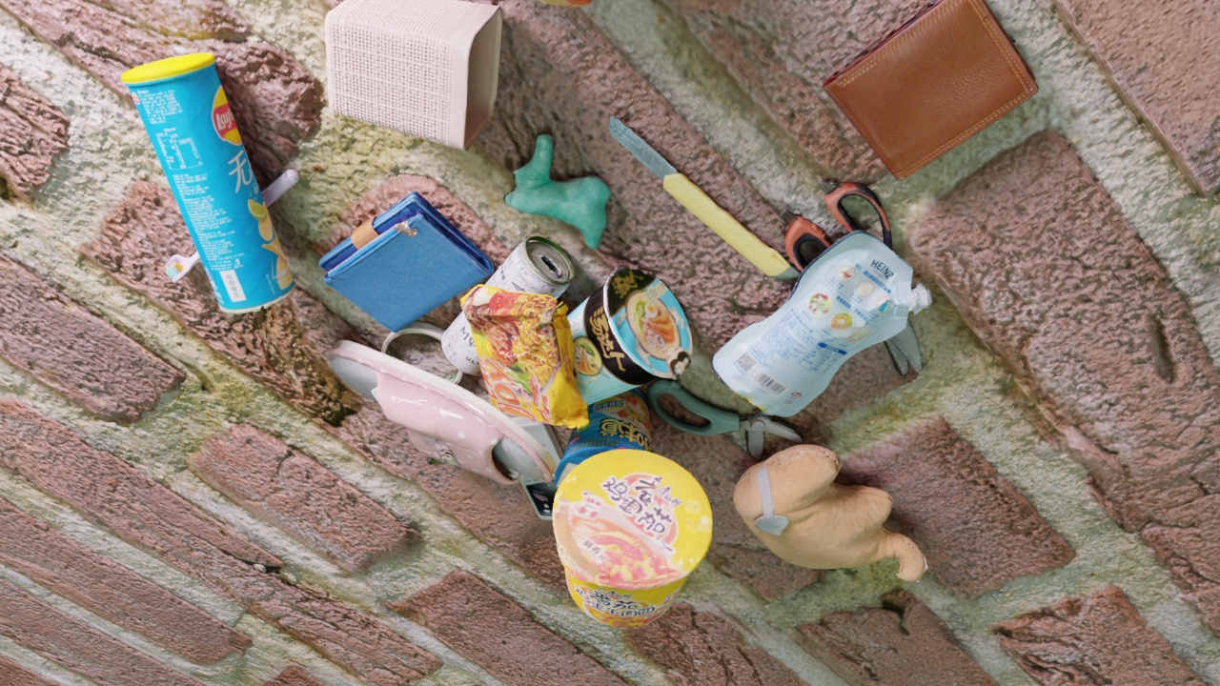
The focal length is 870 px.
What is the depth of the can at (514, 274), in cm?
81.3
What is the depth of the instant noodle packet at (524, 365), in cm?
76.3
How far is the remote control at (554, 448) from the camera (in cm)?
97.0
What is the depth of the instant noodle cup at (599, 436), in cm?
86.8
